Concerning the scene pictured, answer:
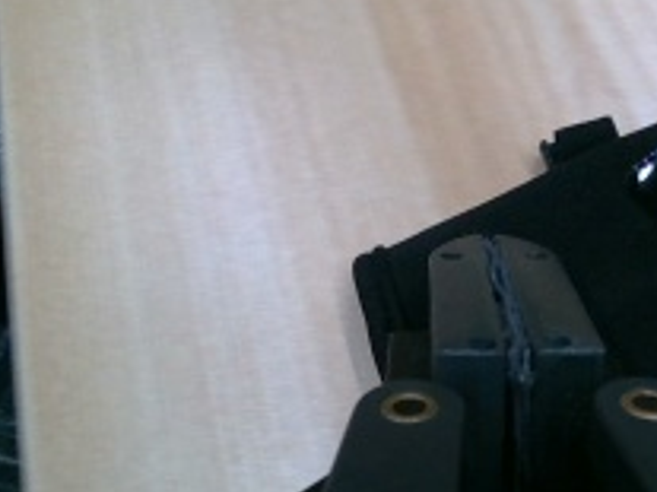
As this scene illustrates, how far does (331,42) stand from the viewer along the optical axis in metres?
0.143

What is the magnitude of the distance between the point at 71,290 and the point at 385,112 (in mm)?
67

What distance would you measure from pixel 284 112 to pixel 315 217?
25 mm

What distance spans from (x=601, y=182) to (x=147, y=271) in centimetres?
8.2

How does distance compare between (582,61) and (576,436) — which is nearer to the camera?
(576,436)

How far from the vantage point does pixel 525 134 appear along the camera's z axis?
124 millimetres

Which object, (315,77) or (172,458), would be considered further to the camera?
(315,77)

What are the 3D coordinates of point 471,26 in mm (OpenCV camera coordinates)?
(29, -44, 136)

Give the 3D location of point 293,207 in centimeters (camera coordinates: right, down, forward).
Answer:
(-0.6, -0.7, 13.0)

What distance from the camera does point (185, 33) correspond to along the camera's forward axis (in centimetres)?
15.3

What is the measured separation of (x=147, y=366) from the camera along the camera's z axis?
0.124 metres

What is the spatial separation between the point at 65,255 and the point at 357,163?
0.057 metres

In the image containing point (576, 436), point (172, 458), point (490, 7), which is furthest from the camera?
point (490, 7)

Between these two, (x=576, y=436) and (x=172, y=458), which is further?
(x=172, y=458)

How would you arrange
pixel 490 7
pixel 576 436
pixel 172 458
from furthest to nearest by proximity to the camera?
pixel 490 7 → pixel 172 458 → pixel 576 436

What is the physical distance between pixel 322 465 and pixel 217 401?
0.021 m

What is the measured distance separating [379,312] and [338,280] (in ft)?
0.064

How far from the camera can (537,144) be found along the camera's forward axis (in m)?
0.122

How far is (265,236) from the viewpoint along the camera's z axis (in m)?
0.129

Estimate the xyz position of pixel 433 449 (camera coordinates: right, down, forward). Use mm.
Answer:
(9, 18, 60)

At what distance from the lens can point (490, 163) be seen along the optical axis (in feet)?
0.404

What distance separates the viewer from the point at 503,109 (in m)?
0.127

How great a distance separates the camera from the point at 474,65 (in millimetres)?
132
